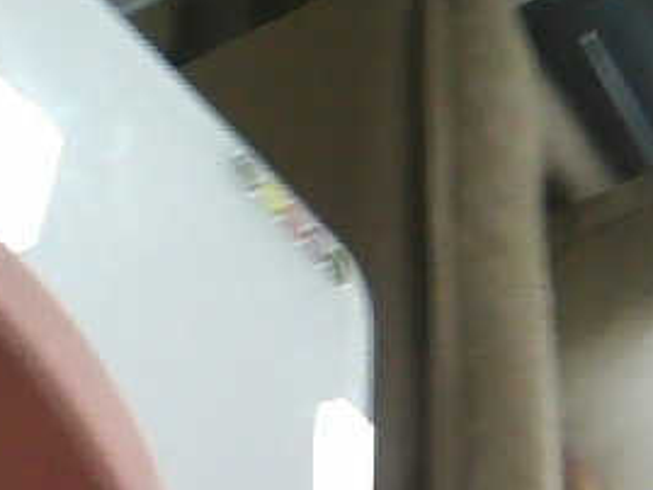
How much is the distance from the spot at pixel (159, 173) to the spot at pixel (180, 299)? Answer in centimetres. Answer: 7.3
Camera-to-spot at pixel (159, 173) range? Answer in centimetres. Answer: 66.6
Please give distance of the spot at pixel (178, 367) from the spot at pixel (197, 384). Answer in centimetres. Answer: 1.8
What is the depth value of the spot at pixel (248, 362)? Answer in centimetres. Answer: 69.3
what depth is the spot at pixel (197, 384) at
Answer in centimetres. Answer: 64.1
